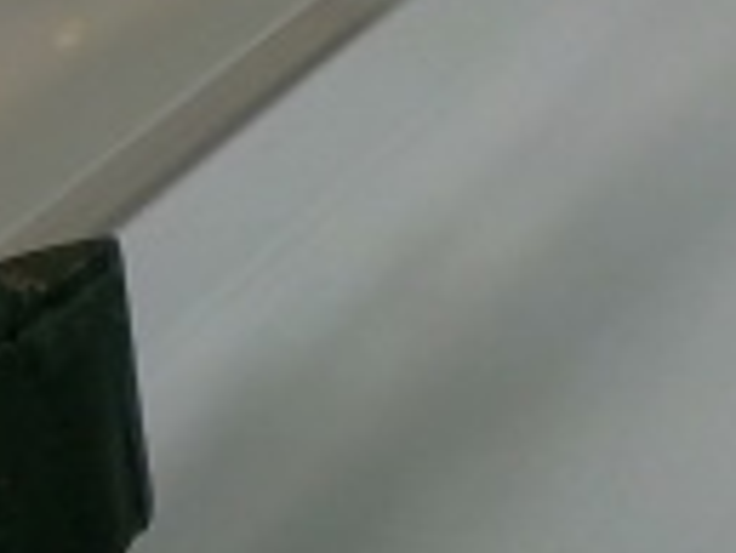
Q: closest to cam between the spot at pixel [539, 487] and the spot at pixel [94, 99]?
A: The spot at pixel [539, 487] is nearer the lens.
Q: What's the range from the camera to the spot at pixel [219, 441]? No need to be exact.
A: Estimated at 171 mm.
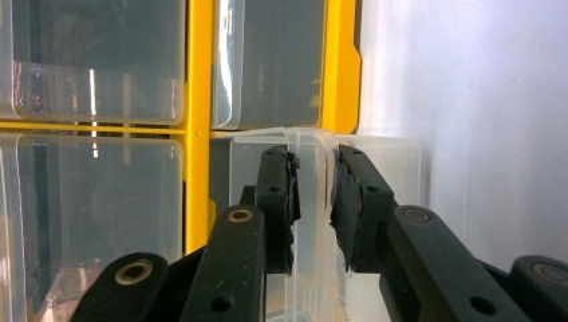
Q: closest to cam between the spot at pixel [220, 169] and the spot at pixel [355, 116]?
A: The spot at pixel [220, 169] is nearer the lens.
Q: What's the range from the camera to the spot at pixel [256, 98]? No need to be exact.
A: Estimated at 181 mm.
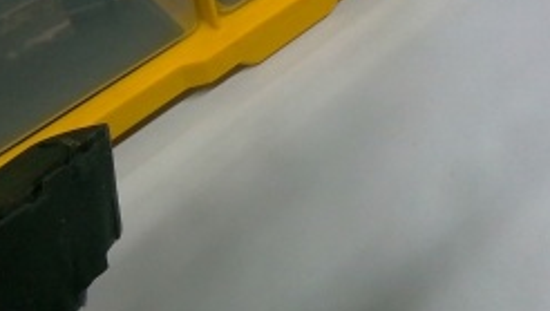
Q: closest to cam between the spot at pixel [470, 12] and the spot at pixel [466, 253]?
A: The spot at pixel [466, 253] is nearer the lens.
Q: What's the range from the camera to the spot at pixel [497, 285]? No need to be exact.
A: Estimated at 165 mm.
